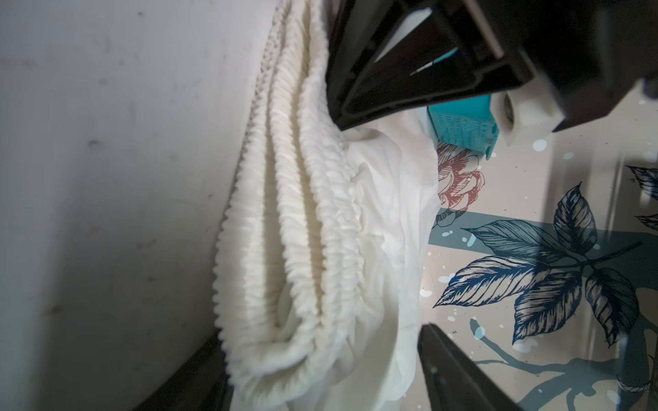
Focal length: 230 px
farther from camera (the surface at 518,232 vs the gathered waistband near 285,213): the surface at 518,232
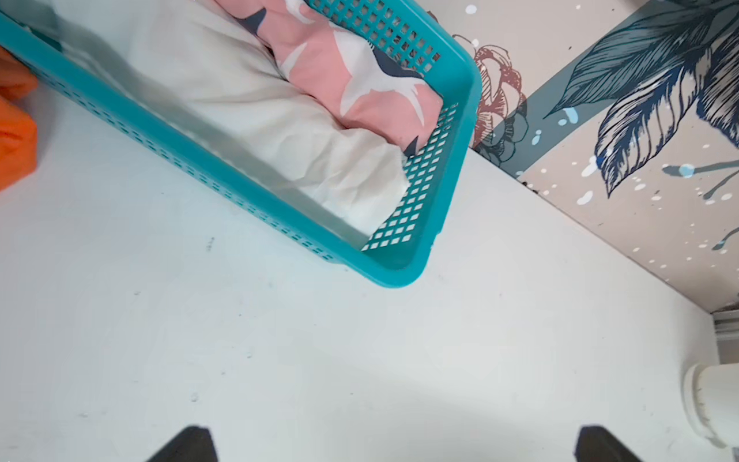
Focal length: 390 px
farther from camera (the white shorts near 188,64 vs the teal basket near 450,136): the teal basket
